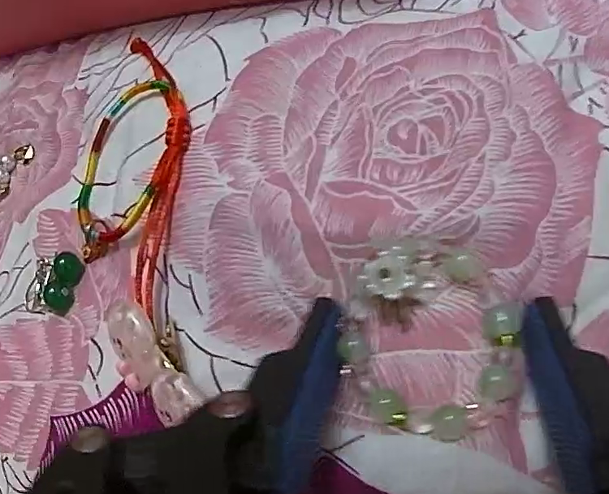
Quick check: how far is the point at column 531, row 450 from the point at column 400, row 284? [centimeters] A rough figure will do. 5
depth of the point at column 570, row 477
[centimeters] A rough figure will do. 7
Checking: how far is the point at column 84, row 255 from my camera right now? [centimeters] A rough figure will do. 15
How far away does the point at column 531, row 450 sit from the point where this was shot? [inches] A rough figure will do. 3
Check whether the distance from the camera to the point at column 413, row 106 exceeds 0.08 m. Yes
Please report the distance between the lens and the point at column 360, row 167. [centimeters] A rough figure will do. 13
